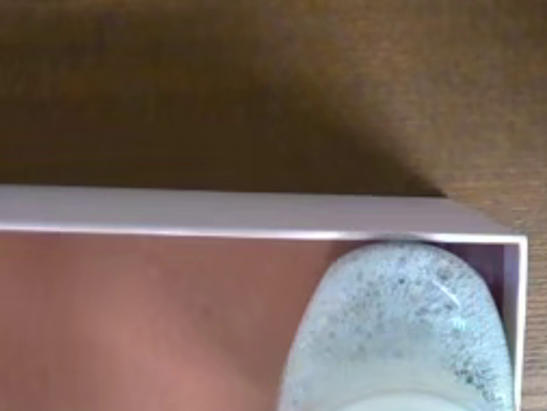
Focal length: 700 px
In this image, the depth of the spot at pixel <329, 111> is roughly 0.228 m.
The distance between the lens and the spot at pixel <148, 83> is 0.232 m.
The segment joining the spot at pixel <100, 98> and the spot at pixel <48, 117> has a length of 0.017 m.
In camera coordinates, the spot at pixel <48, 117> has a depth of 0.236 m.
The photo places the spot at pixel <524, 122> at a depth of 0.223 m.
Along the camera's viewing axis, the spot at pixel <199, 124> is 0.232 m out.
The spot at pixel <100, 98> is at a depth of 0.234 m.
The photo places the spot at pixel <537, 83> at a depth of 0.221 m.
